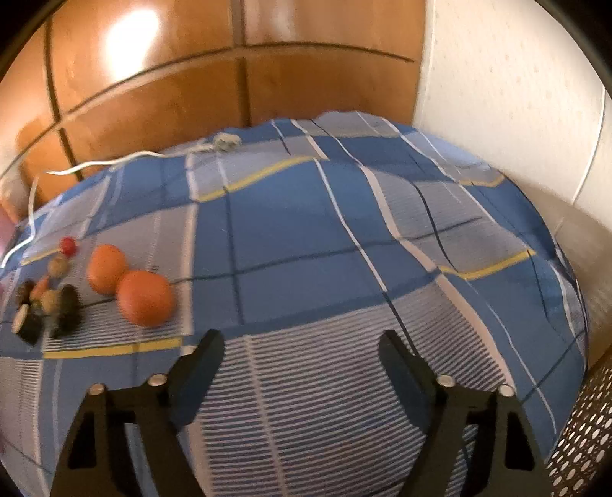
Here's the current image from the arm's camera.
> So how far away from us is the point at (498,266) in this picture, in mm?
156 millimetres.
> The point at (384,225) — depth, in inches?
7.6 inches.
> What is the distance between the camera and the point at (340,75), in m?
0.339 metres.
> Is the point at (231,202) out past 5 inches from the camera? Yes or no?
Yes.
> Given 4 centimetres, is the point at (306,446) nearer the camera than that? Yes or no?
No.
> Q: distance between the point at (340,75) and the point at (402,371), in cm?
48.6 centimetres.
